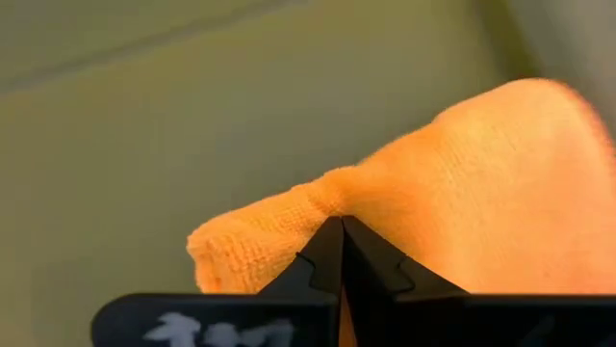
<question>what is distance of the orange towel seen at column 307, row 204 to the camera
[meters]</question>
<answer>0.096</answer>
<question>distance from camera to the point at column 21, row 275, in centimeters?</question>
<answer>10.8</answer>
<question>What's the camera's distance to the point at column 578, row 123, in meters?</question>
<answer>0.111</answer>
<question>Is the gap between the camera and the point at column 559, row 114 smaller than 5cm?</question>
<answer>No.</answer>
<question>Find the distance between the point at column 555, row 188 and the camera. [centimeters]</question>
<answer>10.6</answer>
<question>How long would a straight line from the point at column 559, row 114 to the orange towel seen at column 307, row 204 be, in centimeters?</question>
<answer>9.7</answer>
